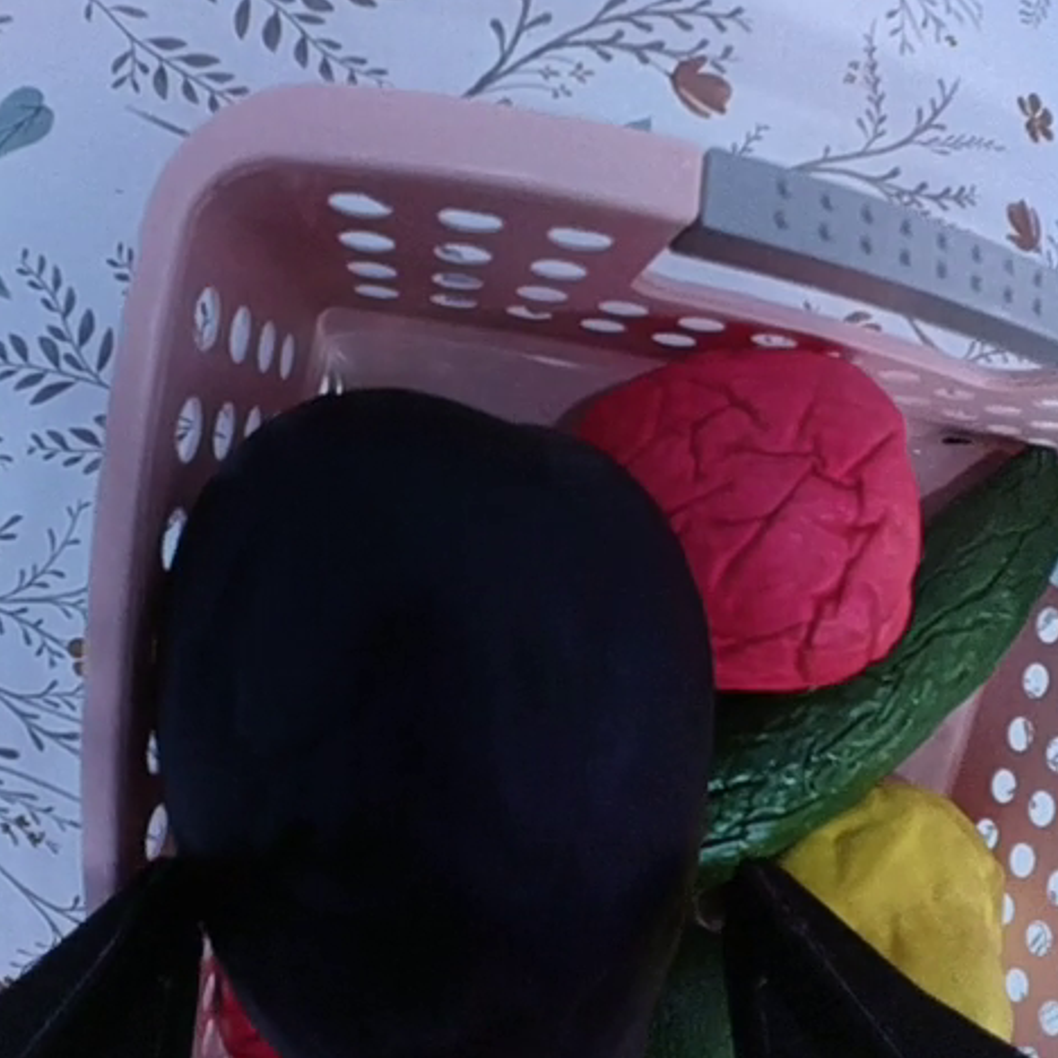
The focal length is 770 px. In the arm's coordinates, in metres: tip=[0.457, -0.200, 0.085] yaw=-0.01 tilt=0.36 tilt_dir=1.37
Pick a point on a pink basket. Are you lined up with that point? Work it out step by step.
Pink basket: pixel (344, 238)
Going straight down, the gripper lands at: (463, 901)
Offset right in the image: about -0.016 m
Offset up in the image: about 0.091 m
Image right, in the arm's axes = (cos(yaw), sin(yaw)) = (cos(-0.01), sin(-0.01)) = (1.000, -0.010)
Image up, in the arm's axes = (-sin(yaw), cos(yaw)) = (0.010, 1.000)
Move = offset right * image right + offset up * image up = -0.016 * (1.000, -0.010) + 0.091 * (0.010, 1.000) = (-0.015, 0.091) m
New position = tip + move = (0.457, -0.200) + (-0.015, 0.091) = (0.442, -0.109) m
Length of the move = sqrt((-0.015)^2 + 0.091^2) = 0.092 m
Lined up (within 0.02 m)? 0.092 >= 0.02, so no
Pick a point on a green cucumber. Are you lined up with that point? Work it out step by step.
Green cucumber: pixel (796, 758)
Going straight down, the gripper lands at: (463, 901)
Offset right in the image: about 0.069 m
Offset up in the image: about 0.000 m
Image right, in the arm's axes = (cos(yaw), sin(yaw)) = (cos(-0.01), sin(-0.01)) = (1.000, -0.010)
Image up, in the arm's axes = (-sin(yaw), cos(yaw)) = (0.010, 1.000)
Move = offset right * image right + offset up * image up = 0.069 * (1.000, -0.010) + 0.000 * (0.010, 1.000) = (0.069, -0.001) m
New position = tip + move = (0.457, -0.200) + (0.069, -0.001) = (0.526, -0.201) m
Length of the move = sqrt(0.069^2 + (-0.001)^2) = 0.069 m
Lined up (within 0.02 m)? 0.069 >= 0.02, so no
